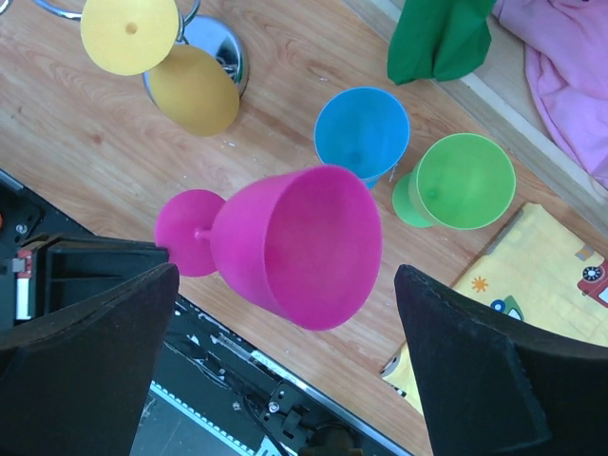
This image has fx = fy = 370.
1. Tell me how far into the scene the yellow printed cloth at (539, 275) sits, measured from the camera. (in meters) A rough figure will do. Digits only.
0.45
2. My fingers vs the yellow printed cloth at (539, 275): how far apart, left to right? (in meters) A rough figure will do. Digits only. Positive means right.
0.30
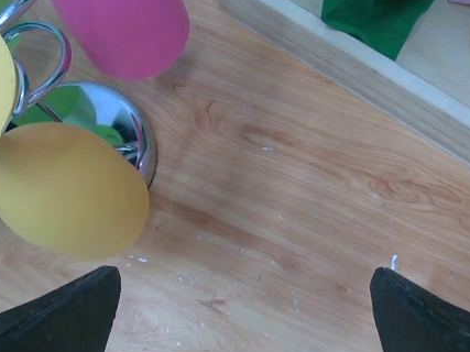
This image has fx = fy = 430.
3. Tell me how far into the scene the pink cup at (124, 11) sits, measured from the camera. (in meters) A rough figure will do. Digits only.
0.26
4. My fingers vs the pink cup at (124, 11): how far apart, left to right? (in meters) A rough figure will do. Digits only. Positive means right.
-0.08
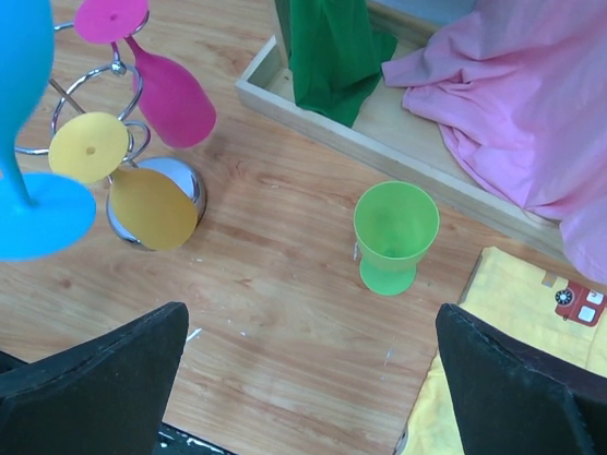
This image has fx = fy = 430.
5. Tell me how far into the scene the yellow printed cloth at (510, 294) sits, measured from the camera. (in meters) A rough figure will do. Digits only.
0.53
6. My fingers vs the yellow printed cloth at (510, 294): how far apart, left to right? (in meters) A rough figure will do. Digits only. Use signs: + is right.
0.23
